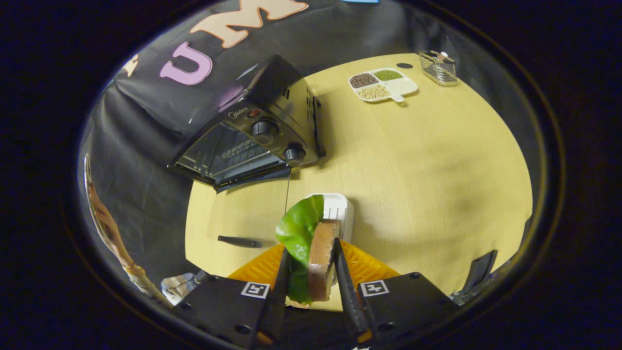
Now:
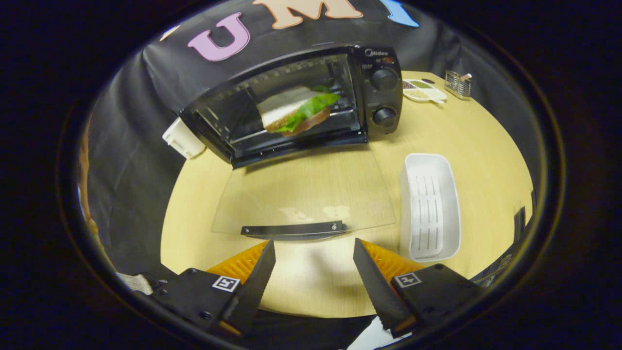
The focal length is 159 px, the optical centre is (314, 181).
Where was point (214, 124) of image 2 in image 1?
[193, 166]
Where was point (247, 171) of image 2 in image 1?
[227, 194]
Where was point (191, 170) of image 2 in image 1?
[198, 186]
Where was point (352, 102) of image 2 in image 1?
[265, 147]
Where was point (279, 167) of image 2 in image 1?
[244, 191]
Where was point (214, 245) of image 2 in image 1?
[214, 244]
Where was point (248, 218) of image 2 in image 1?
[229, 228]
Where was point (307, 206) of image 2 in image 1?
[256, 223]
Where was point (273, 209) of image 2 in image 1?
[240, 223]
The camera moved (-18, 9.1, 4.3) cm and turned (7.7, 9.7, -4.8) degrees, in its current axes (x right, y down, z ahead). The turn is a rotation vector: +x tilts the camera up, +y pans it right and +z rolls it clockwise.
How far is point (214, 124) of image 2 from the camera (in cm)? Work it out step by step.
Match in image 1: (193, 166)
Lens distortion: too large to triangulate
Estimated depth ≈ 23.4 cm
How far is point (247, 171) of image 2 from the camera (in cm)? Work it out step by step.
Match in image 1: (227, 194)
Lens distortion: too large to triangulate
Estimated depth ≈ 31.9 cm
